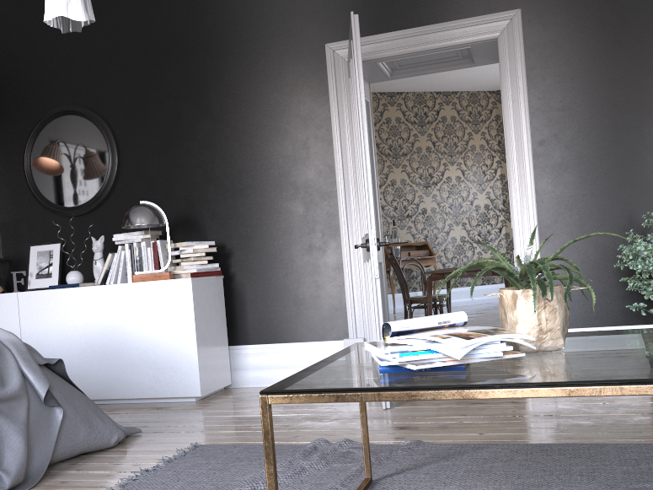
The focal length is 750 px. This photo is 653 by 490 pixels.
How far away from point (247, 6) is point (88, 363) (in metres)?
2.96

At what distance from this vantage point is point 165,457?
363 cm

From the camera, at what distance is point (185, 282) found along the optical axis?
522 centimetres

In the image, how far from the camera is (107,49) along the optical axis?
6137mm

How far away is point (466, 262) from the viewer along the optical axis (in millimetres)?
13801

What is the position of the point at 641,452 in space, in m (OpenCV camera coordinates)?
(1.30, 0.86, 3.12)

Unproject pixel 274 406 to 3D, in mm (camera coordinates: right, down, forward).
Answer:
(-340, 1054, 4815)

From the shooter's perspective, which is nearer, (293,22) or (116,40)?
(293,22)

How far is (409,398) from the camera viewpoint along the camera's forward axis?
1.82 meters

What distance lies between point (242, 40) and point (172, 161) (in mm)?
1092

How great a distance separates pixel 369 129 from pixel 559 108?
5.14 feet

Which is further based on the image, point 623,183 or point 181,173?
point 181,173

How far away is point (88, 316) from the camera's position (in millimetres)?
5427

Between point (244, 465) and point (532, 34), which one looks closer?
point (244, 465)

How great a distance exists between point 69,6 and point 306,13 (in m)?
3.16

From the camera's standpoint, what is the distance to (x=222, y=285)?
5.71m

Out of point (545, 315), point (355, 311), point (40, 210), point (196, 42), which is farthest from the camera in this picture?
point (40, 210)

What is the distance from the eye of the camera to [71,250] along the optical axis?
6222mm

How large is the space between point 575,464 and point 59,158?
484 cm

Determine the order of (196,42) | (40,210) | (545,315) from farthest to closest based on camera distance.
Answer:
(40,210) → (196,42) → (545,315)

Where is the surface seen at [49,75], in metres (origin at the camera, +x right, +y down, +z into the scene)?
(-2.35, -1.43, 6.29)

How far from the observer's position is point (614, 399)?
4270 millimetres

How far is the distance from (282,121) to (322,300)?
4.57 ft
